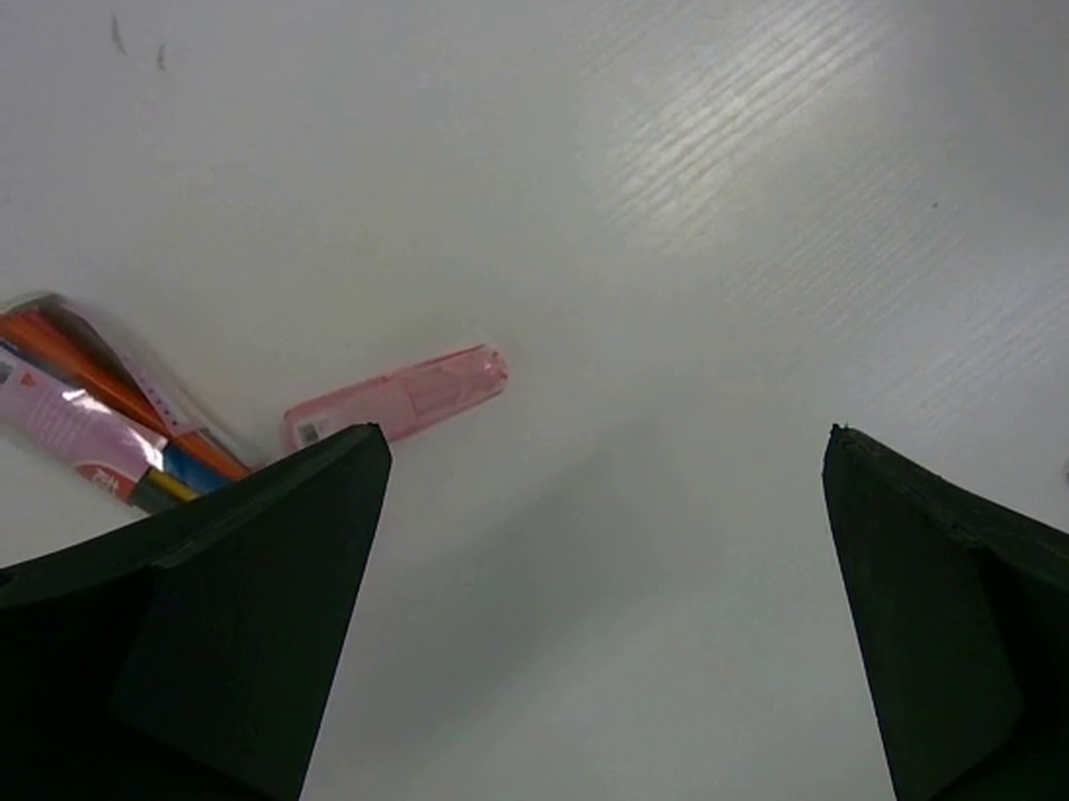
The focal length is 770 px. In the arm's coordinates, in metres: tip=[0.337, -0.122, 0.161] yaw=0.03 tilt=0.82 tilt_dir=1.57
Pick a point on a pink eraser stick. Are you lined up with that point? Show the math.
Pink eraser stick: at (419, 397)
Where the gripper would land, going straight down: (600, 378)
Error right in the image ≈ -0.066 m
Error up in the image ≈ -0.005 m
Image right, in the arm's axes = (cos(yaw), sin(yaw)) = (cos(0.03), sin(0.03)) = (1.000, 0.030)
Image up, in the arm's axes = (-sin(yaw), cos(yaw)) = (-0.030, 1.000)
Move = error right × image right + error up × image up = -0.066 × (1.000, 0.030) + (-0.005) × (-0.030, 1.000) = (-0.066, -0.007) m
Goal = tip + move = (0.337, -0.122) + (-0.066, -0.007) = (0.271, -0.129) m
Distance to move = √((-0.066)² + (-0.007)²) = 0.066 m
Lined up (within 0.02 m)? 0.066 ≥ 0.02, so no
